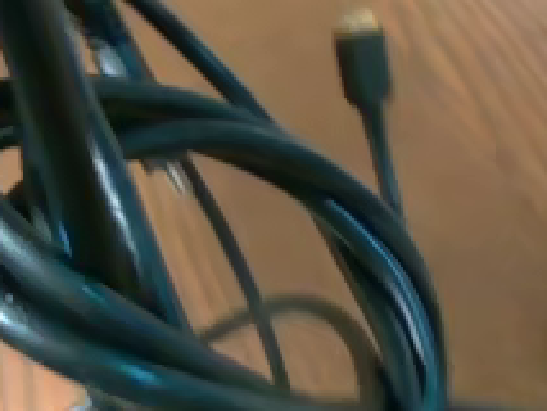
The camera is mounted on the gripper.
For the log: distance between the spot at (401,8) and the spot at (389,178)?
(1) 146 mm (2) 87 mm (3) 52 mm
(1) 146 mm
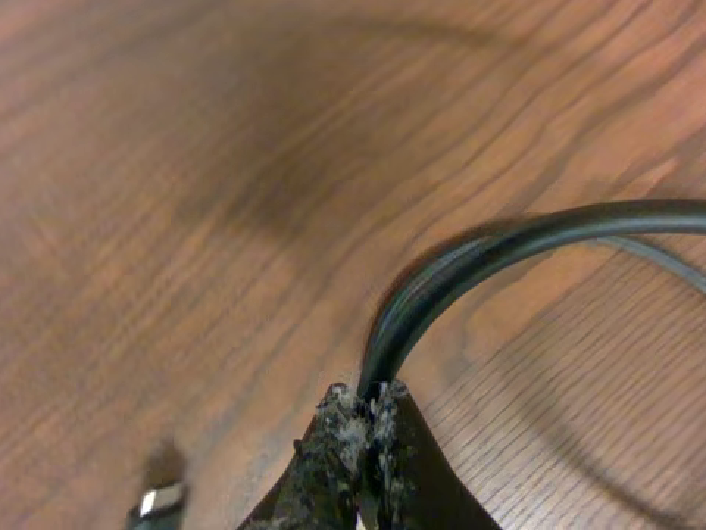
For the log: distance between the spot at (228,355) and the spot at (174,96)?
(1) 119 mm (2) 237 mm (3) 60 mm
(1) 119 mm
